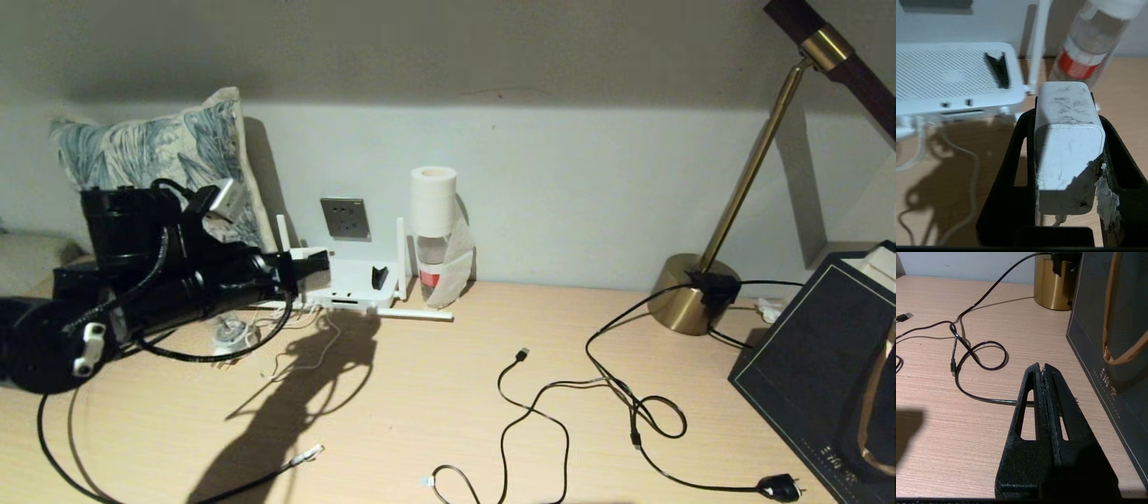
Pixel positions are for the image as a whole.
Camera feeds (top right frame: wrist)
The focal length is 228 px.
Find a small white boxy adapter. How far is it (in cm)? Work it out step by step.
Position in the image: (1068, 146)
Edges: (1034, 148), (1103, 148)
Size in the image = 1103 - 1034 = 69 px
Real size ~ 2.9 cm
Distance from the camera = focal length * real size / size in the image = 228 * 2.9 / 69 = 9.6 cm
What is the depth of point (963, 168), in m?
0.303
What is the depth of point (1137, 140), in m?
0.391
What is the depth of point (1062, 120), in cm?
9.4
